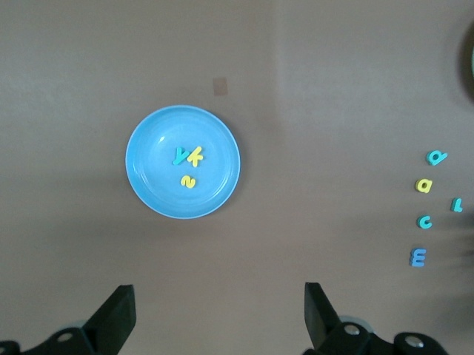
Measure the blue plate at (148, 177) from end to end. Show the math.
Actual size ≈ 19.7 cm
Edges: (125, 162), (240, 162)
Size in the image = 240 - 125 = 115 px
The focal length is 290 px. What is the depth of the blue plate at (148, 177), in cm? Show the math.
Distance = focal length · actual size / size in the image = 290 · 19.7 / 115 = 49.7 cm
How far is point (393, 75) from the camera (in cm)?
50.4
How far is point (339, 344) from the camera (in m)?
0.096
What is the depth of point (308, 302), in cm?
13.8
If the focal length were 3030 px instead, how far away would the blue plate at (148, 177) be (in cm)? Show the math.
Distance = focal length · actual size / size in the image = 3030 · 19.7 / 115 = 519.1 cm
